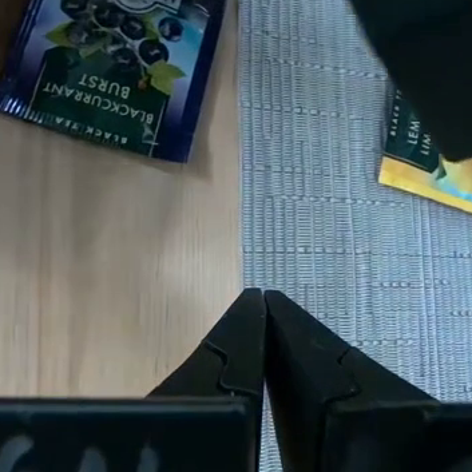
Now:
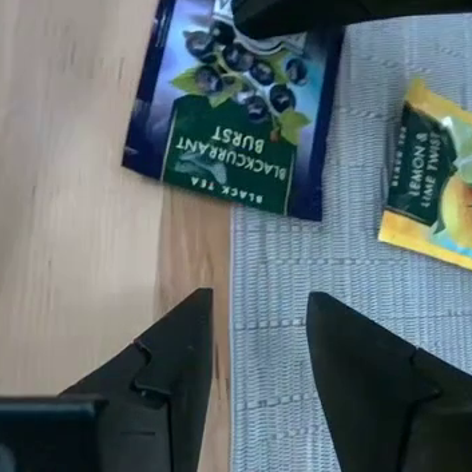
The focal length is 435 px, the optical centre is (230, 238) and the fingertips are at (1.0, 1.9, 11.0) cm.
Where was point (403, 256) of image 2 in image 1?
[404, 199]
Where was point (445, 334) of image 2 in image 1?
[452, 274]
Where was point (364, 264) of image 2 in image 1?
[365, 204]
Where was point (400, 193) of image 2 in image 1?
[398, 141]
